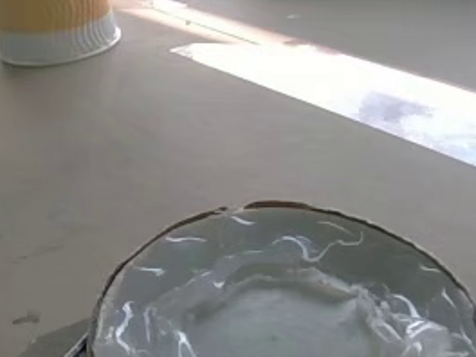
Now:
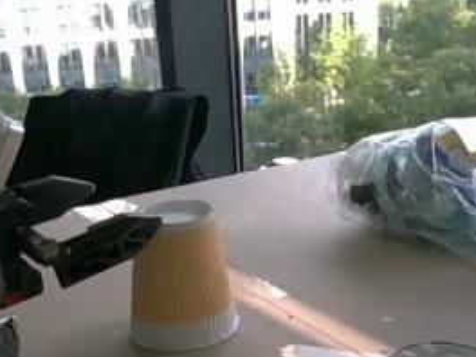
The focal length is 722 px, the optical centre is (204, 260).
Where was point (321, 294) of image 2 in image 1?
[220, 2]
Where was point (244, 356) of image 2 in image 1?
[134, 58]
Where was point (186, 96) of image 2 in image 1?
out of view
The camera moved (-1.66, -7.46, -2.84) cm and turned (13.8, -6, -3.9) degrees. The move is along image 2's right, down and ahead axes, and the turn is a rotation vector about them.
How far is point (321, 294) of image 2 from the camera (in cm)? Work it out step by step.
In image 1: (220, 2)
Lens distortion: small
With the camera's turn undone = (220, 2) rotated by (-13.8, 6, 3.9) degrees = (305, 189)
Disparity in y = 189 - 294 = -105 px
Pixels from centre = 189 - 260 = -71 px
Depth = (focal length * move down - pixels from centre * move ahead) / disparity = (722 * (-7.46) - (-71) * (-2.84)) / (-105) = (-5386.12 - 201.64) / (-105) = -5587.76 / (-105) = 53.2 cm
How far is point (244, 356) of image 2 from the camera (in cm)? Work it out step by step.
In image 1: (134, 58)
Lens distortion: small
With the camera's turn undone = (134, 58) rotated by (-13.8, 6, 3.9) degrees = (219, 236)
Disparity in y = 236 - 356 = -120 px
Pixels from centre = 236 - 260 = -24 px
Depth = (focal length * move down - pixels from centre * move ahead) / disparity = (722 * (-7.46) - (-24) * (-2.84)) / (-120) = (-5386.12 - 68.16) / (-120) = -5454.28 / (-120) = 45.5 cm
